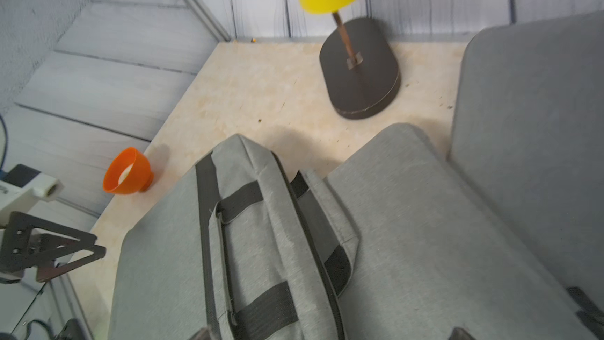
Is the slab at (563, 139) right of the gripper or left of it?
right
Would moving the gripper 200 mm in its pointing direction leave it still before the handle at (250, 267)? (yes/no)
no
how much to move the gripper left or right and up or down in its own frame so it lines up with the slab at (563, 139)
right: 211 mm, up: 34 mm
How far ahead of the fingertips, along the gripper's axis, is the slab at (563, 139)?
153 mm
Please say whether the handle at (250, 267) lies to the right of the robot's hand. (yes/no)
no
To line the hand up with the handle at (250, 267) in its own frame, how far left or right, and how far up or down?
left: 85 mm, down: 84 mm
